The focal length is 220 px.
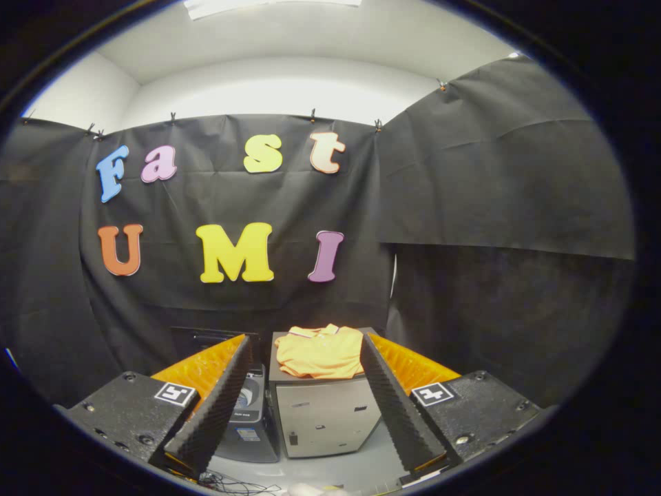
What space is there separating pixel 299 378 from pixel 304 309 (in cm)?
63.3

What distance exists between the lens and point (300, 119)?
1.027m

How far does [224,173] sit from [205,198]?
0.166m

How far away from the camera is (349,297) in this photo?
3.739 feet

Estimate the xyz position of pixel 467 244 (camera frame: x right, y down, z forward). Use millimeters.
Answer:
(432, -15, 601)

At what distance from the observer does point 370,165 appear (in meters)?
1.118

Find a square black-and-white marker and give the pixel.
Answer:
[175, 394]

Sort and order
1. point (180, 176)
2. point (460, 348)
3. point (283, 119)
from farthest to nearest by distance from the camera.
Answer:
point (283, 119), point (180, 176), point (460, 348)

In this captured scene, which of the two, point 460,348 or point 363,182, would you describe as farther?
point 363,182

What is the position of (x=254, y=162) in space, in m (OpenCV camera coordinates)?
(-0.365, -0.489, 0.973)

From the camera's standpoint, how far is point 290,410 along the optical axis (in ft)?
1.572

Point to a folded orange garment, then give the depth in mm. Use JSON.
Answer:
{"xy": [321, 351], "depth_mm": 575}

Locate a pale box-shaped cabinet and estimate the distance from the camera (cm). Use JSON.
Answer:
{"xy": [323, 413], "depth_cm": 50.6}

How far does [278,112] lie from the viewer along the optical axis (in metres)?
0.986

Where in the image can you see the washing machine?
(250, 420)

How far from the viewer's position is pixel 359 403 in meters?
0.534

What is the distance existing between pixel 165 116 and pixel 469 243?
1630 mm

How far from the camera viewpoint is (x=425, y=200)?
0.784 m

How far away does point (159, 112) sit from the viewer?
2.460 ft

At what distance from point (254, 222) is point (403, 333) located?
0.946m
